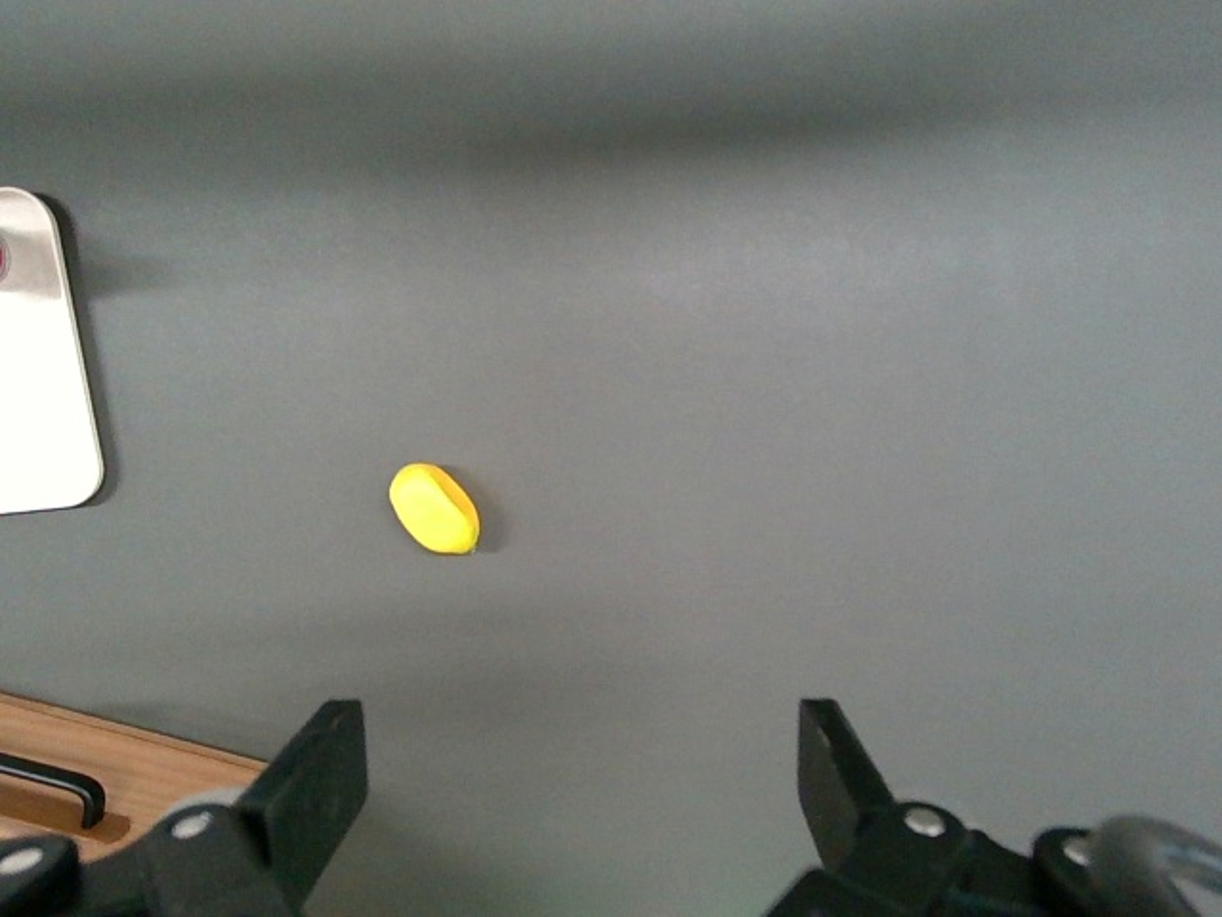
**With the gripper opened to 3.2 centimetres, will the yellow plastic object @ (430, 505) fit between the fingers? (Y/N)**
N

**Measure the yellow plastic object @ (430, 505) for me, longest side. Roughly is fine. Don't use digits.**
eight centimetres

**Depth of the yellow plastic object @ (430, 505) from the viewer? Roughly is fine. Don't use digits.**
fifty-eight centimetres

